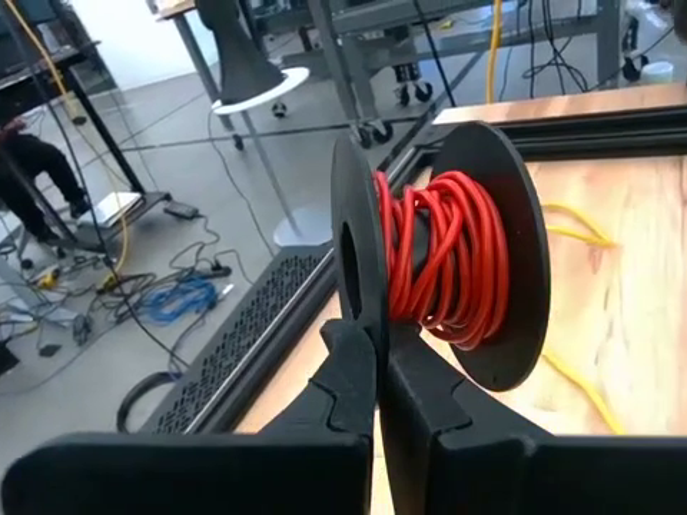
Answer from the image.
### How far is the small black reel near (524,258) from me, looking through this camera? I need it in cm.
9.7cm.

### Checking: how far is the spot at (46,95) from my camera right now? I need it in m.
2.136m.

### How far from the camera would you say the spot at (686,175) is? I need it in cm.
42.3cm.

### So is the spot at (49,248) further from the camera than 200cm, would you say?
Yes.

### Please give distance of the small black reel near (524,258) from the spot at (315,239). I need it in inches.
71.7in.

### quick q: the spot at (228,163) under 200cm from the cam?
No.

